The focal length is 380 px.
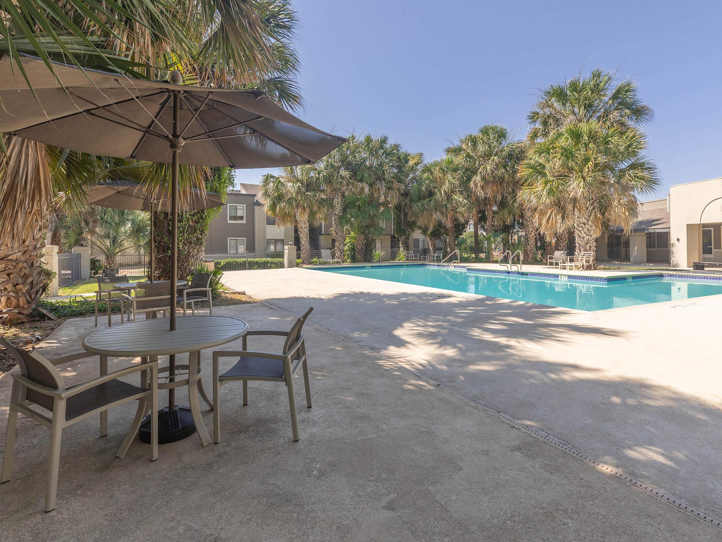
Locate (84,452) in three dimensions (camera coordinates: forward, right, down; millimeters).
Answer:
(2541, -1859, 1216)

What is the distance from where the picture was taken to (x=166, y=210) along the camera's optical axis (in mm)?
7473

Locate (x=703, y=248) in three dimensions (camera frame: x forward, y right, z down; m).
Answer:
(20.18, 18.31, -1.18)

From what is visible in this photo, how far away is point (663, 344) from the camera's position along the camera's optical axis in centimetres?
500

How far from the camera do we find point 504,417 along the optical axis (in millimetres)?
3006

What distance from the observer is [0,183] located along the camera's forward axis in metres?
4.49

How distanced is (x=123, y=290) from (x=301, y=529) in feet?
21.6

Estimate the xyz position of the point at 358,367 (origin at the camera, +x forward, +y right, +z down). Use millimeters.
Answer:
(4265, -24, 1092)

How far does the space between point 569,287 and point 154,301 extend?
13.3m

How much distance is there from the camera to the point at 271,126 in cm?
321

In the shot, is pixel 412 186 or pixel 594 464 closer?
pixel 594 464

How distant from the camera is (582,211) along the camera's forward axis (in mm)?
16303

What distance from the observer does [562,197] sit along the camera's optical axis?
16695mm

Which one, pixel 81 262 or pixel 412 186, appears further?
pixel 412 186

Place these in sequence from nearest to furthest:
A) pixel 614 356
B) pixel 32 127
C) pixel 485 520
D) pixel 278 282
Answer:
pixel 485 520 → pixel 32 127 → pixel 614 356 → pixel 278 282

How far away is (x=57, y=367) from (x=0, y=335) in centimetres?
244

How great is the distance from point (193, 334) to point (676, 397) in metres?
4.08

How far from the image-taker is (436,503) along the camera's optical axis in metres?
1.99

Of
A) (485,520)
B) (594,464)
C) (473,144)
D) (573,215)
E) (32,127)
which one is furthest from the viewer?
(473,144)

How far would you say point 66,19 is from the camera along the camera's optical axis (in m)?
1.38

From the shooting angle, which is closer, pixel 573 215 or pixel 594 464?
pixel 594 464

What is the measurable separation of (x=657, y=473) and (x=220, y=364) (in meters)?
4.04

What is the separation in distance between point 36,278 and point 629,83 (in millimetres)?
23084
